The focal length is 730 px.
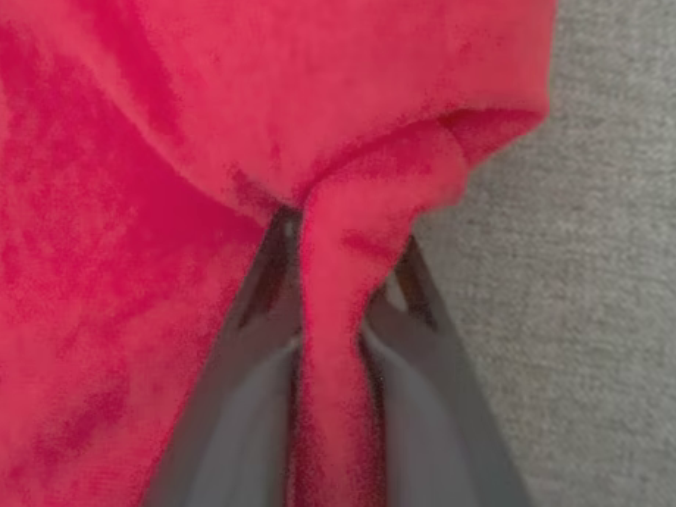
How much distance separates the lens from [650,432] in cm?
10.6

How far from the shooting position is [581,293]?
0.110 m

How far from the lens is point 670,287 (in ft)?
0.350

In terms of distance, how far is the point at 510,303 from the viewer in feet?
0.367

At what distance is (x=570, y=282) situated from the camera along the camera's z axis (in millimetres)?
110

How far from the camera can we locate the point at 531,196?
0.369ft

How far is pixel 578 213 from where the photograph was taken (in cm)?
11.1

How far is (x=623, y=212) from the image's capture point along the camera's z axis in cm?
10.9

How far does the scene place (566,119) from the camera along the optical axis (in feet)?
0.368
